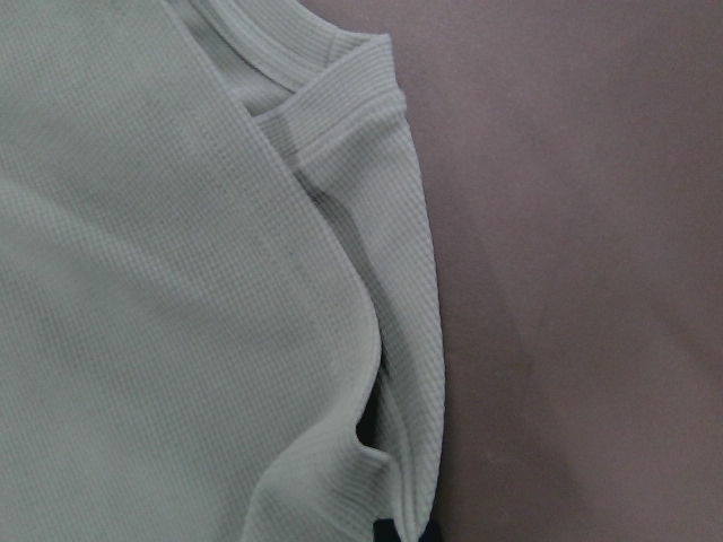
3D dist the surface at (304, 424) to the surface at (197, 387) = 3.9 cm
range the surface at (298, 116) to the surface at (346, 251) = 4.9 cm
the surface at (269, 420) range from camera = 17.3 cm
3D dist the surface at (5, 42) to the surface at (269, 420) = 16.4 cm
